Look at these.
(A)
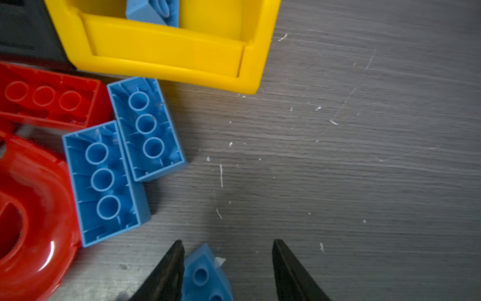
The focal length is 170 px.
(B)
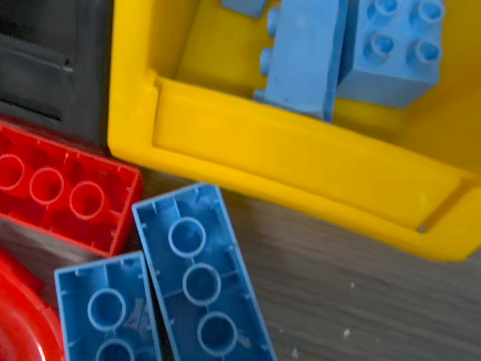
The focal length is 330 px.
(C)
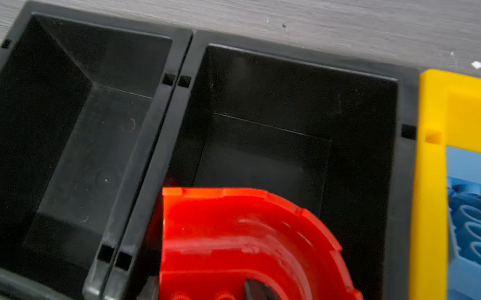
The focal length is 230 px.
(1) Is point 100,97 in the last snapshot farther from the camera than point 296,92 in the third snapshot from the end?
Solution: yes
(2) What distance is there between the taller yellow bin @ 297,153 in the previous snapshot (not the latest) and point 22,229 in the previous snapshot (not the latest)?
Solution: 11.1 centimeters
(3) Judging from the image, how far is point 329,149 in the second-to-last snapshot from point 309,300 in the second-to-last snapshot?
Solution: 6.2 centimeters
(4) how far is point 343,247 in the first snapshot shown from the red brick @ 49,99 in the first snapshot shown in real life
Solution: 23.2 centimeters
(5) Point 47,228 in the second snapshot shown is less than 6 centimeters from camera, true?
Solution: no
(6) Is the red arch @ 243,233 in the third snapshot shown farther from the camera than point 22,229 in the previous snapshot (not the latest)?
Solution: no
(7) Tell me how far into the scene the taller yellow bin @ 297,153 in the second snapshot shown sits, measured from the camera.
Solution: 10.8 centimeters
